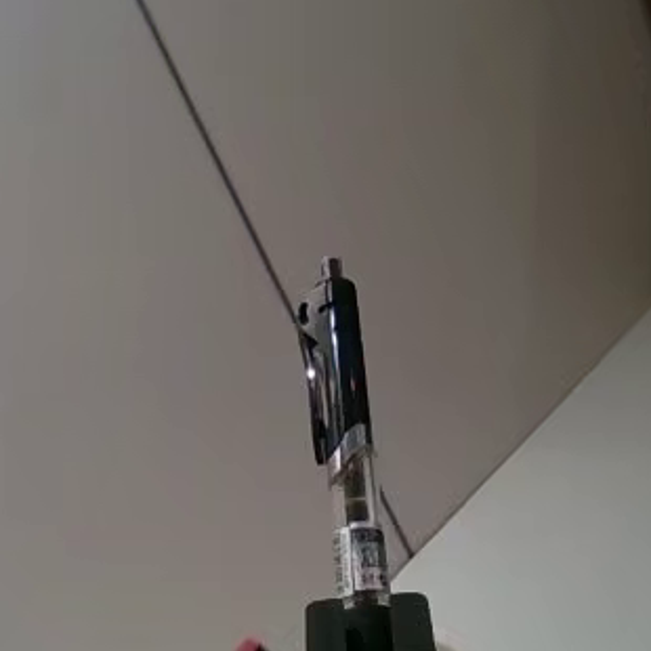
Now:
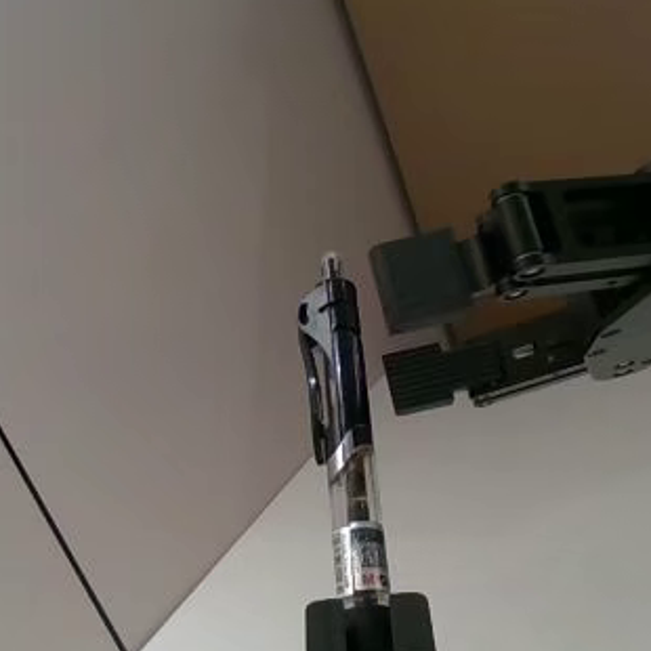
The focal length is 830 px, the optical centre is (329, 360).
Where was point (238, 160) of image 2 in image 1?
[516, 103]
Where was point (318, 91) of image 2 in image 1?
[599, 30]
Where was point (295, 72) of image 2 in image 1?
[576, 11]
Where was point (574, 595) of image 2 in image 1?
out of view
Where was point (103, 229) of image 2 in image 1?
[391, 172]
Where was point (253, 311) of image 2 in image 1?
[523, 253]
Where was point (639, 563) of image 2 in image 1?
out of view
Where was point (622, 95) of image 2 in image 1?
out of view
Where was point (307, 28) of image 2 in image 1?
out of view
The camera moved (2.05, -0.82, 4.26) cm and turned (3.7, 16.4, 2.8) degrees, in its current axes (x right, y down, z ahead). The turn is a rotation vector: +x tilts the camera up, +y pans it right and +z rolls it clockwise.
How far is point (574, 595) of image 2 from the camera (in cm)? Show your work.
In image 1: out of view, so can't triangulate
Estimated depth ~ 48.7 cm
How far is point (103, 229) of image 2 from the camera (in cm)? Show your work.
In image 1: (391, 172)
Lens distortion: small
With the camera's turn undone = (391, 172) rotated by (-3.7, -16.4, -2.8) degrees = (143, 228)
Shift in x = 143 - 103 = 40 px
Pixels from centre = 143 - 329 = -186 px
Depth = (focal length * move right - pixels from centre * move ahead) / shift = (830 * 2.05 - (-186) * 4.26) / 40 = (1701.5 - (-792.36)) / 40 = 2493.86 / 40 = 62.3 cm
